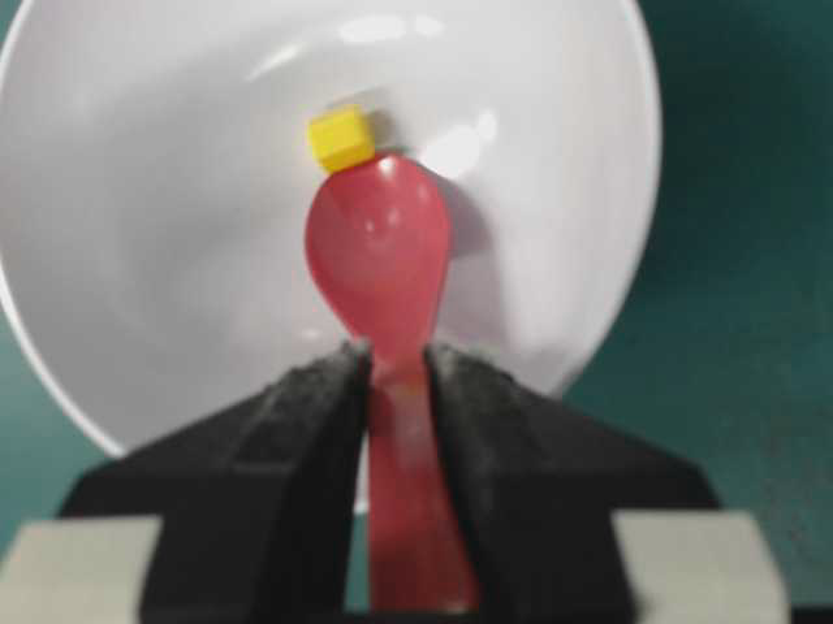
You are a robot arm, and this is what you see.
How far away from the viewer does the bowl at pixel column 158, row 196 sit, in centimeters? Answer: 22.5cm.
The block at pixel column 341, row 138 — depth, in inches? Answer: 8.7in.
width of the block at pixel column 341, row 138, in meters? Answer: 0.016m.
